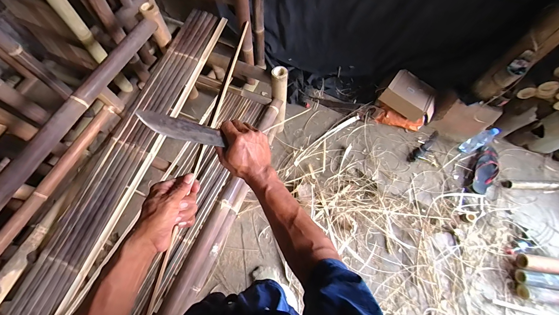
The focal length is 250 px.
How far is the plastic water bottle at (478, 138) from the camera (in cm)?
145.1
